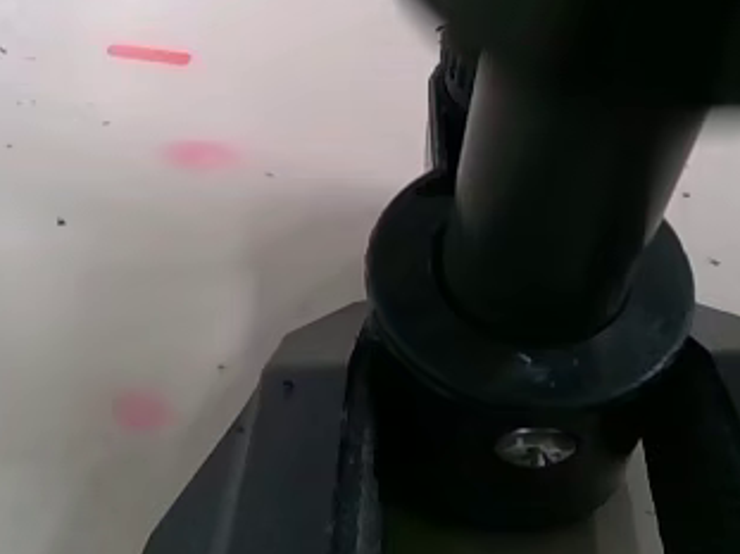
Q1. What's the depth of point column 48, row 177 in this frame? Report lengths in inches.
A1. 4.4 inches.

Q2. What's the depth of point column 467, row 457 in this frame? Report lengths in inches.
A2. 3.1 inches.

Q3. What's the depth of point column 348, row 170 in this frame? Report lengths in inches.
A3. 4.6 inches.

